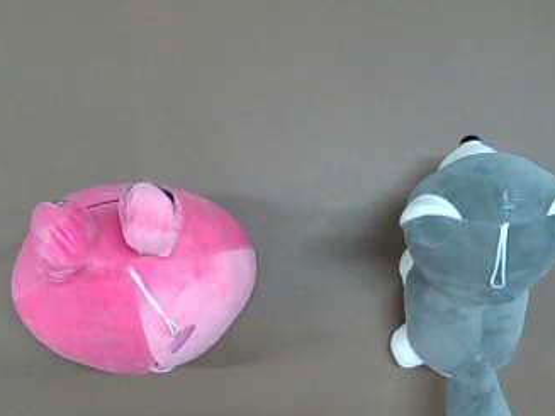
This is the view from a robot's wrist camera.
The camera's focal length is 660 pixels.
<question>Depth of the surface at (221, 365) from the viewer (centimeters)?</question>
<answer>60.0</answer>
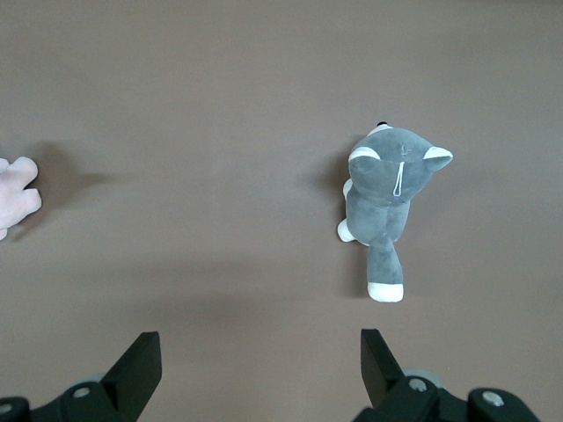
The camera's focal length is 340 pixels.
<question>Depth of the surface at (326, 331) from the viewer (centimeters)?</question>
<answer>61.8</answer>
